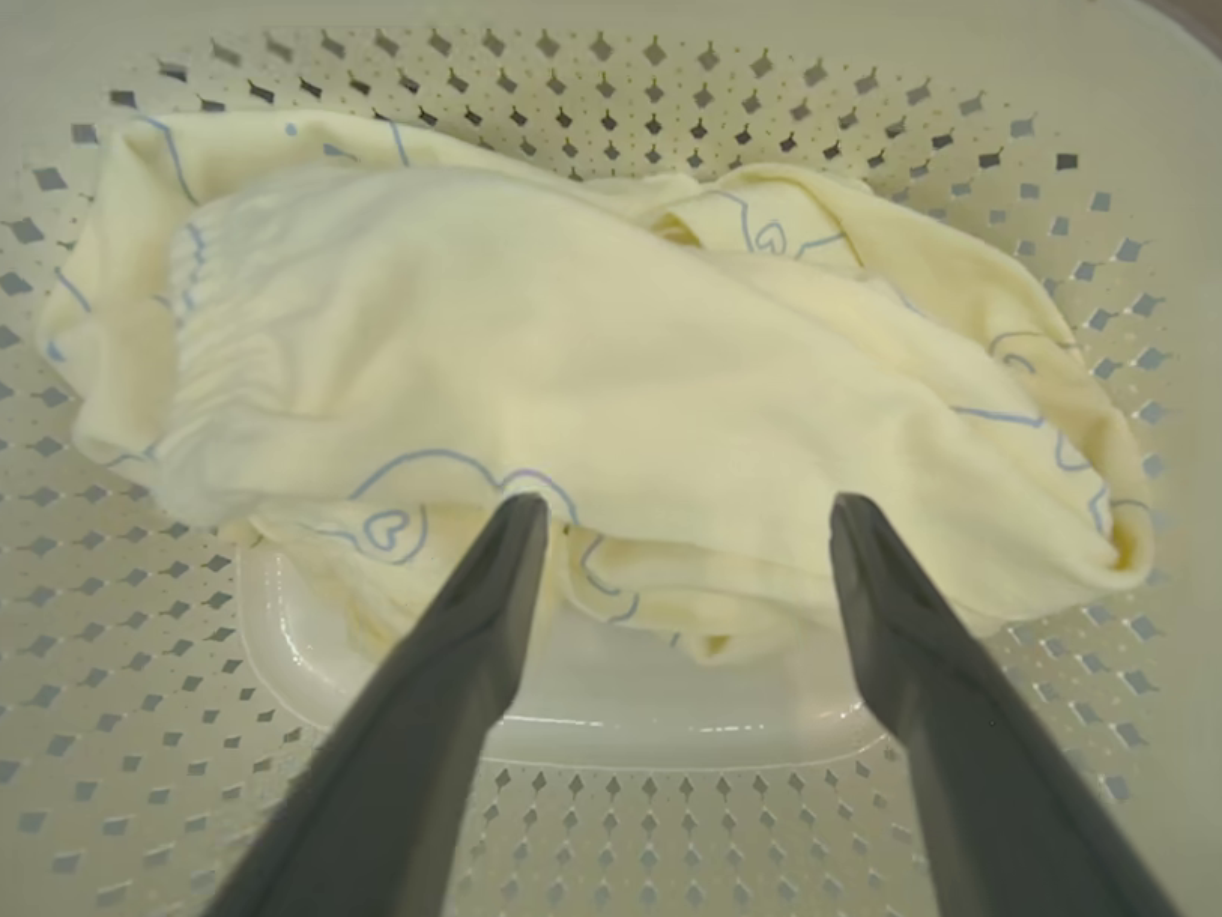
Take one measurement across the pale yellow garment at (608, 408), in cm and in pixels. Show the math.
Physical size ≈ 26.2 cm
Endpoints: (39, 343), (1140, 470)
Size in the image = √((1140 - 39)² + (470 - 343)²) = 1108 px
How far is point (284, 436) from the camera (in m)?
0.150
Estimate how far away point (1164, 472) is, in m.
0.160
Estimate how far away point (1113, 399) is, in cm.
17.3
